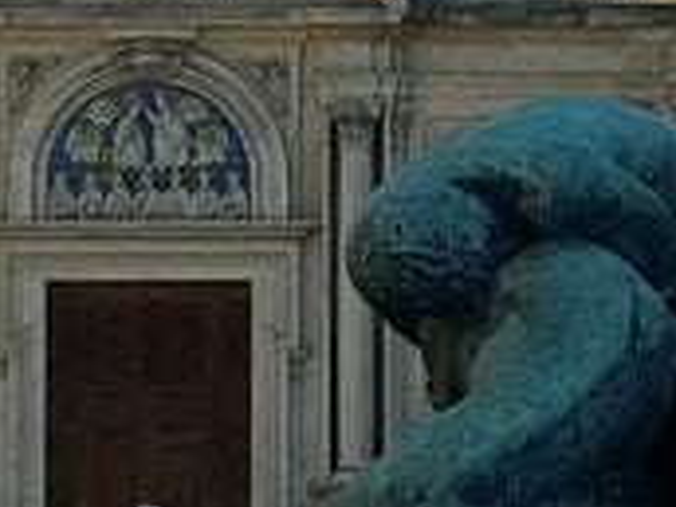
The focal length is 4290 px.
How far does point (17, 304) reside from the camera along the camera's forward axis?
137ft

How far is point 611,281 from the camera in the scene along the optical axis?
1139cm

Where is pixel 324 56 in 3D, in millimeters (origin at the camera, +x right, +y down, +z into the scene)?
(-133, -1902, 41523)

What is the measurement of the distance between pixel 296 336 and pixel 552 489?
3026 centimetres

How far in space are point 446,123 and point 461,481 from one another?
30562 mm

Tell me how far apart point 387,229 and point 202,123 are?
3015cm

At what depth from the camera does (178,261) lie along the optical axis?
1638 inches

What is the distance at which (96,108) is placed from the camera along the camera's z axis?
41612 millimetres

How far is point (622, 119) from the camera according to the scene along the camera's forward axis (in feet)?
38.9

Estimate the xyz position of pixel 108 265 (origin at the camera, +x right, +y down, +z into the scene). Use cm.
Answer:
(-222, 11, 4164)

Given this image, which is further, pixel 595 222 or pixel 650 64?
pixel 650 64

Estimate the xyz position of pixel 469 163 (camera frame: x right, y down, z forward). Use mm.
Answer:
(356, -245, 11611)

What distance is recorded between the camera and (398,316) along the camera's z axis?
11.8 metres

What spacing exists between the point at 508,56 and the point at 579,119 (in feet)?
98.6

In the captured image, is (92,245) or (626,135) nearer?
(626,135)

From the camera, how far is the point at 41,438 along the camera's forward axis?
1635 inches

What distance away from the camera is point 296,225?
136 ft

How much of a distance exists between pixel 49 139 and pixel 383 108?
3241 millimetres

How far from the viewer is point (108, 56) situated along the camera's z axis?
136ft

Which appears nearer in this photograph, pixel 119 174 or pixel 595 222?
pixel 595 222

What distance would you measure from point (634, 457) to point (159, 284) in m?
30.3
